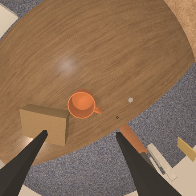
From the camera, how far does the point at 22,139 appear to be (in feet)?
1.305

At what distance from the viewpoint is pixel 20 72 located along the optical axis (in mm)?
322

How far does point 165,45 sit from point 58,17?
0.530m

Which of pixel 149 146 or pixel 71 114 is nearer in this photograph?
pixel 71 114

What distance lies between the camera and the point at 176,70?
0.402 m

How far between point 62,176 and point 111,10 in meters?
2.939

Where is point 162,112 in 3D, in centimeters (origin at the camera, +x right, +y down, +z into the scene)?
(124.9, 26.1, 154.0)

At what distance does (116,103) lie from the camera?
40.1 cm

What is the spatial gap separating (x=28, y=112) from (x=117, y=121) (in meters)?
0.377

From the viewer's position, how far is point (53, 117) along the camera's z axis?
30.8 centimetres

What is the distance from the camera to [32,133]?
314 mm

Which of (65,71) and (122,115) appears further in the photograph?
(122,115)

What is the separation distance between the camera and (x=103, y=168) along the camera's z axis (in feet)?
5.659

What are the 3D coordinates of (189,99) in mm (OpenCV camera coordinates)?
(2270, 39, 1600)

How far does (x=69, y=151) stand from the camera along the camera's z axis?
0.438 meters

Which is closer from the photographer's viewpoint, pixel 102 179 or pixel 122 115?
pixel 122 115

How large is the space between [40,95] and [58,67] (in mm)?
145

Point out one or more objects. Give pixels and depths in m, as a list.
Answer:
- mug (82, 104): 0.382 m
- coin (130, 100): 0.403 m
- box (45, 121): 0.308 m
